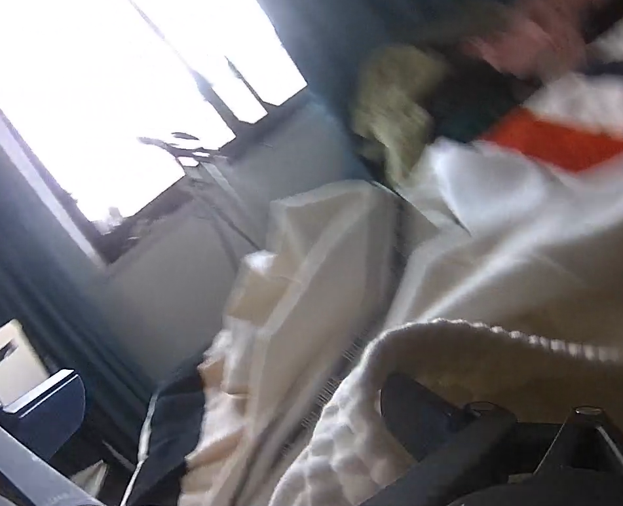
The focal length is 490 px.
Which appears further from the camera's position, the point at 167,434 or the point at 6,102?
the point at 6,102

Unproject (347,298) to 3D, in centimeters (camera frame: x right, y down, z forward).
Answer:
(3.0, 3.7, 39.1)

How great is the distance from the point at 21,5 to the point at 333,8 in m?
1.344

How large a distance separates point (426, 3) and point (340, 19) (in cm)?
34.6

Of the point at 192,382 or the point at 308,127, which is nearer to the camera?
the point at 192,382

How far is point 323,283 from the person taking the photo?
39.7 centimetres

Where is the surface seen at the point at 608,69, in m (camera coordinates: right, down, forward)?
(0.483, -0.281, 0.612)

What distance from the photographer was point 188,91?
176.1 cm

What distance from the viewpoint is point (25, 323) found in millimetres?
1586

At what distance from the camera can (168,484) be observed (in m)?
0.391

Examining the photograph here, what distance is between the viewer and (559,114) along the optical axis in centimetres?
62.0

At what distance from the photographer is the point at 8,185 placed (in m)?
1.529

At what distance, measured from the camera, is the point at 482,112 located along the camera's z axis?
4.152ft

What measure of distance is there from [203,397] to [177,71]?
1545mm

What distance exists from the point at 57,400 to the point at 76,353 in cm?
174.2

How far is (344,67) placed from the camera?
5.208ft

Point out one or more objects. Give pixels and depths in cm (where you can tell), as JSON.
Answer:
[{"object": "cream garment", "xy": [523, 263]}, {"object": "striped blanket", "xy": [556, 139], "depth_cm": 57.8}]
